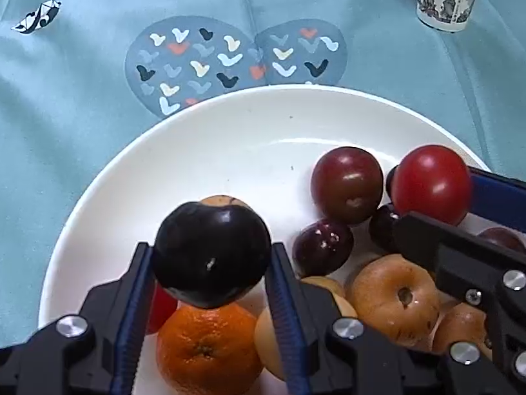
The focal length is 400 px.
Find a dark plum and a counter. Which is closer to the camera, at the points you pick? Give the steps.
Dark plum: at (211, 254), depth ≈ 10.4 cm
Counter: at (2, 128), depth ≈ 25.3 cm
Compare the depths: 10.4 < 25.3
Closer: dark plum
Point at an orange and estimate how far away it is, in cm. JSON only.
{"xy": [208, 352], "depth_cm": 13.7}
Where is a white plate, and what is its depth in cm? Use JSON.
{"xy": [105, 258], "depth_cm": 18.5}
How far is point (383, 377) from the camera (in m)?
0.06
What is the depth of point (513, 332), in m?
0.07
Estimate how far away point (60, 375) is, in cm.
6.2
